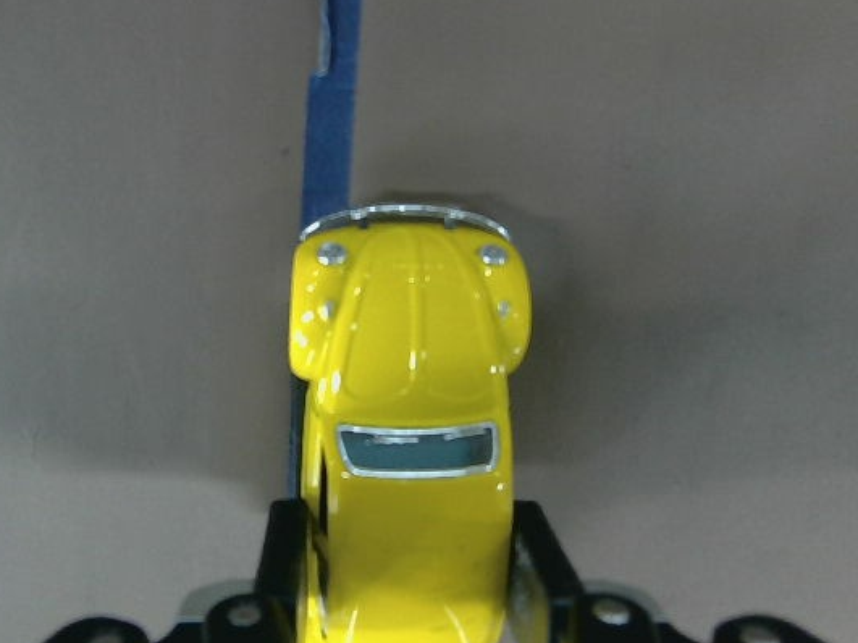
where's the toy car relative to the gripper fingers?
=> The toy car is between the two black gripper fingers.
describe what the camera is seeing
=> A top-down view of a yellow toy car between black gripper fingers, over a plain grayish surface with a strip of blue tape.
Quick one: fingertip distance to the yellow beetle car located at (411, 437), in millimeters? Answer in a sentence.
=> From the end effector fingertips to the yellow beetle car located at (411, 437) it is 40 millimeters.
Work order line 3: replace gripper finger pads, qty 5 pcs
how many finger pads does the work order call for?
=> 5 pcs
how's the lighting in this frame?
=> It's fairly dim, with soft shadows on the surface.
